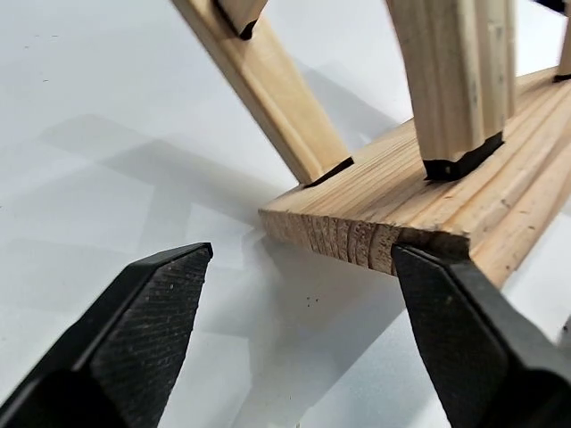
Query: how much further is the point at (319, 175) than the seat board located at (427, 214) from the cam
I need it in cm.
Result: About 8.9 centimeters.
Query: What depth does the camera see the point at (299, 381) at? I need it in cm.
Result: About 15.3 centimeters.
Query: Depth estimate for the point at (369, 323), please. I need it in cm.
Result: About 17.6 centimeters.
Query: Give me the range from the camera to the point at (342, 372). I need it in cm.
Result: About 15.9 centimeters.
Query: Quick one: depth of the point at (344, 366)? I need it in cm.
Result: About 16.1 centimeters.
